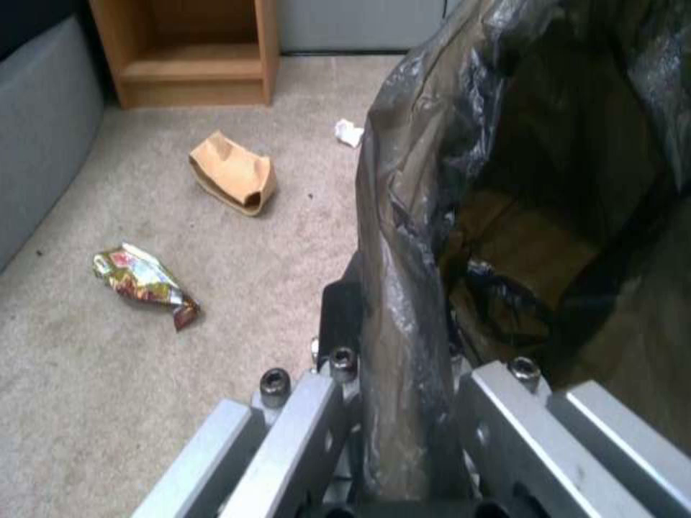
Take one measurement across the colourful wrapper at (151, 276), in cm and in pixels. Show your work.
True size: about 6.5 cm
Opposite edges: (137, 300), (160, 263)
Size in the image = sqrt((160 - 137)^2 + (300 - 263)^2) = 44 px
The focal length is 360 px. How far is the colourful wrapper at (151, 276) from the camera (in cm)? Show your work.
Depth = focal length * true size / size in the image = 360 * 6.5 / 44 = 53.2 cm
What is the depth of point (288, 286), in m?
0.565
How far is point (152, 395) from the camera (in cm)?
45.1
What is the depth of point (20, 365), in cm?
47.4
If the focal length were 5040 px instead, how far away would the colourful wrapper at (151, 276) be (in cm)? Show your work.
Depth = focal length * true size / size in the image = 5040 * 6.5 / 44 = 744.5 cm
